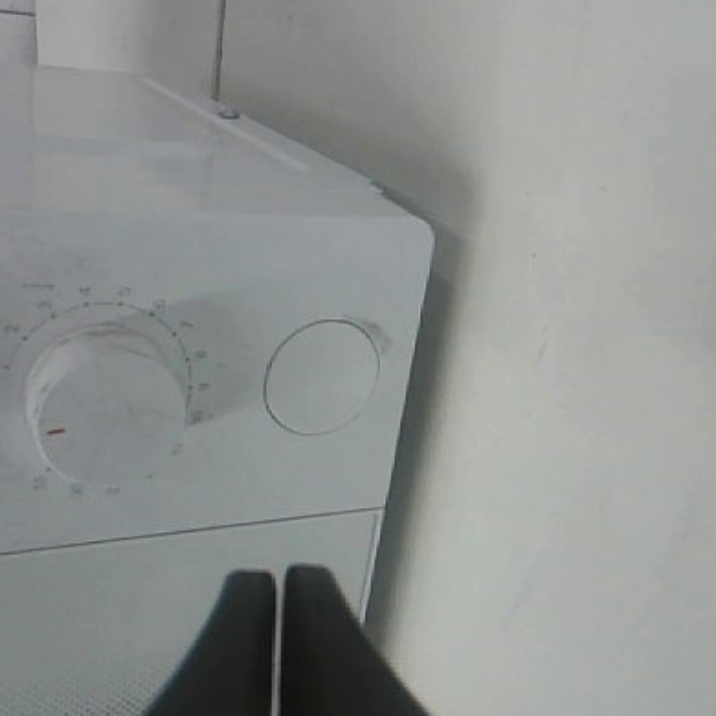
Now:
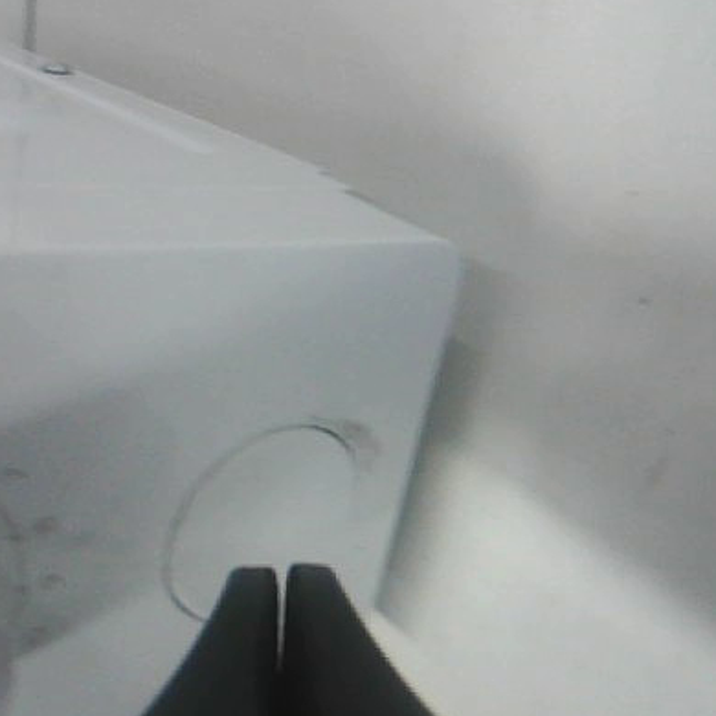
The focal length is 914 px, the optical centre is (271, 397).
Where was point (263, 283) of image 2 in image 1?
[316, 238]
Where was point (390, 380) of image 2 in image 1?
[395, 300]
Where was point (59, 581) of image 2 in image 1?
[207, 386]
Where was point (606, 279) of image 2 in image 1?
[520, 243]
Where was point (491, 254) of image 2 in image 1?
[470, 232]
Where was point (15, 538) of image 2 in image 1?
[187, 359]
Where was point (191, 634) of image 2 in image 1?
[277, 433]
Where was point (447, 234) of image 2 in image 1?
[450, 221]
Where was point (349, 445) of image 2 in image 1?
[371, 335]
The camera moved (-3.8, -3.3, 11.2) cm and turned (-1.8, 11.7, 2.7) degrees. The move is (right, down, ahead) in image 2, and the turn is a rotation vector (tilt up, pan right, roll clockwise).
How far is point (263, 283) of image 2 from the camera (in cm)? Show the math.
In image 1: (316, 238)
Lens distortion: small
With the camera's turn undone = (316, 238) rotated by (1.8, -11.7, -2.7) degrees = (120, 209)
Shift in x = 120 - 263 = -143 px
Pixels from centre = 120 - 271 = -151 px
Depth = (focal length * move right - pixels from centre * move ahead) / shift = (914 * (-3.8) - (-151) * 11.2) / (-143) = (-3473.2 - (-1691.2)) / (-143) = -1782 / (-143) = 12.5 cm
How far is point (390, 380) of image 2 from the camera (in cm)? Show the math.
In image 1: (395, 300)
Lens distortion: small
With the camera's turn undone = (395, 300) rotated by (1.8, -11.7, -2.7) degrees = (202, 270)
Shift in x = 202 - 390 = -188 px
Pixels from centre = 202 - 271 = -69 px
Depth = (focal length * move right - pixels from centre * move ahead) / shift = (914 * (-3.8) - (-69) * 11.2) / (-188) = (-3473.2 - (-772.8)) / (-188) = -2700.4 / (-188) = 14.4 cm
